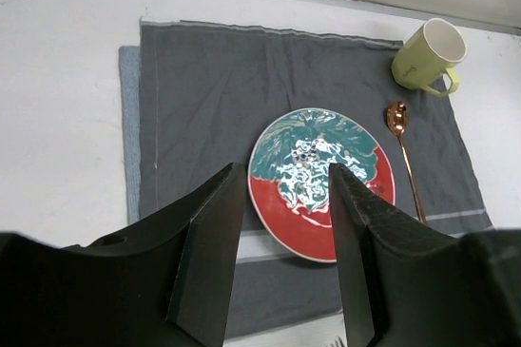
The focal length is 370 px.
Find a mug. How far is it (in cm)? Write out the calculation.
Pixel: (431, 54)
Edge pixels: (421, 89), (440, 18)
Size in pixels = √((440 - 421)² + (89 - 18)²) = 73 px
Physical size ≈ 11.7 cm
Depth = focal length · physical size / size in pixels = 370 · 11.7 / 73 = 59.3 cm
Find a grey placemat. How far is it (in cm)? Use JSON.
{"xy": [217, 83], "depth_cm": 53.1}
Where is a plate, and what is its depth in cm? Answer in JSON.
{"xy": [293, 152], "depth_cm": 52.6}
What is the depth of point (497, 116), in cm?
71.6
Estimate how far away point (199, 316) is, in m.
0.083
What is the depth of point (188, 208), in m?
0.095
